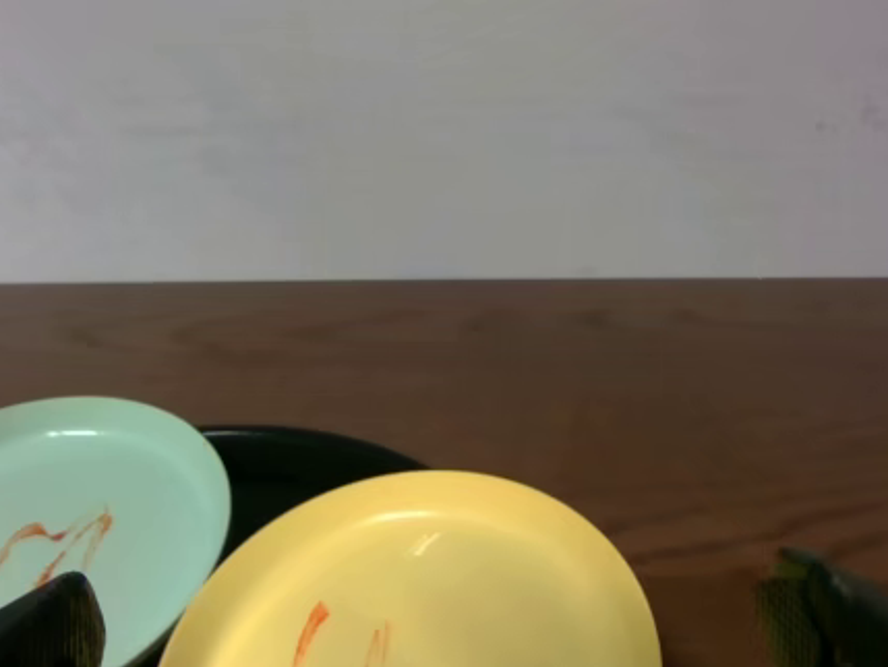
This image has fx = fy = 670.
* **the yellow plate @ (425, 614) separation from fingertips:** 191 mm.
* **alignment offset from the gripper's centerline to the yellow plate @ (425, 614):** Right by 5 mm, down by 133 mm.
